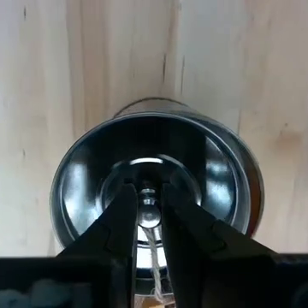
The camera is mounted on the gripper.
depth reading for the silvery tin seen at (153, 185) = 11.5 cm
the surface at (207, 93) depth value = 19.3 cm
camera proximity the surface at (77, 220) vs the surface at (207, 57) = the surface at (77, 220)
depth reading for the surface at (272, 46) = 18.6 cm
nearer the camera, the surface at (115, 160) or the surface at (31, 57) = the surface at (115, 160)
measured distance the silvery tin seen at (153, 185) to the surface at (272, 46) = 13.3 cm
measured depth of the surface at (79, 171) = 12.0 cm
